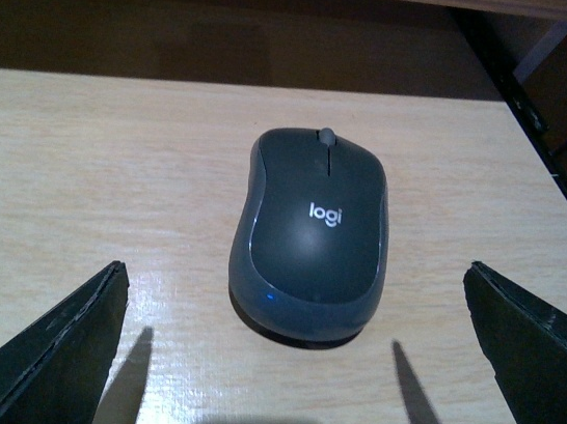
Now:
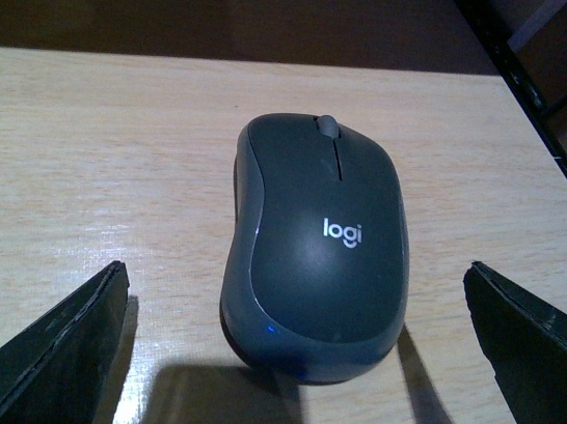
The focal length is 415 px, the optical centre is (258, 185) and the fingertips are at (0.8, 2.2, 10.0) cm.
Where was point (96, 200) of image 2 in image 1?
[135, 192]
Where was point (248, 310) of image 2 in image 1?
[248, 276]
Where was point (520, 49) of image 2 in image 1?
[526, 78]
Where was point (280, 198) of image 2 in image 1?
[277, 189]
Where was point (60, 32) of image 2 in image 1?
[118, 63]
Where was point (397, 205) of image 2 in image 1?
[379, 198]
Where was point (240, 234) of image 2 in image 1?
[245, 218]
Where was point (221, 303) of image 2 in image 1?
[229, 276]
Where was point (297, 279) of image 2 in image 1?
[287, 250]
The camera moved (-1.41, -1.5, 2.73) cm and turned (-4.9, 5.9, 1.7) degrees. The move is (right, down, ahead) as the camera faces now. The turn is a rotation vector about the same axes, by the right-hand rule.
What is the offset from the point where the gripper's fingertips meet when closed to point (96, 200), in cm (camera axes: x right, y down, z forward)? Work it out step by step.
In image 1: (135, 192)
Lens distortion: small
Corrected for the turn = (135, 192) rotated by (4.9, -5.9, -1.7) degrees = (86, 160)
Parallax in y = 160 - 200 = -40 px
Pixels from centre = 160 - 185 = -25 px
Depth = (focal length × move down - pixels from centre × move ahead) / parallax = (415 × (-1.5) - (-25) × 2.73) / (-40) = (-622.5 - (-68.25)) / (-40) = -554.25 / (-40) = 13.9 cm
Right of the camera = (x - centre x) × depth / focal length = (96 - 258) × 13.9 / 415 = -5.4 cm
Down from the camera = (y - centre y) × depth / focal length = (200 - 185) × 13.9 / 415 = 0.5 cm
Offset = (right, down, depth) - fingertips = (-5.4, 0.5, 13.9) - (0.8, 2.2, 10.0) = (-6.2, -1.7, 3.9) cm
Would closing now pinch that exact spot? no
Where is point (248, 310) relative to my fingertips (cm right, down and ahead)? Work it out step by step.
In image 1: (248, 276)
Lens distortion: small
Corrected for the turn = (248, 276) rotated by (4.9, -5.9, -1.7) degrees = (208, 241)
Parallax in y = 241 - 310 = -69 px
Pixels from centre = 241 - 185 = 56 px
Depth = (focal length × move down - pixels from centre × move ahead) / parallax = (415 × (-1.5) - 56 × 2.73) / (-69) = (-622.5 - 152.88) / (-69) = -775.38 / (-69) = 11.2 cm
Right of the camera = (x - centre x) × depth / focal length = (248 - 258) × 11.2 / 415 = -0.3 cm
Down from the camera = (y - centre y) × depth / focal length = (310 - 185) × 11.2 / 415 = 3.4 cm
Offset = (right, down, depth) - fingertips = (-0.3, 3.4, 11.2) - (0.8, 2.2, 10.0) = (-1.1, 1.2, 1.2) cm
Would closing now pinch that exact spot? maybe
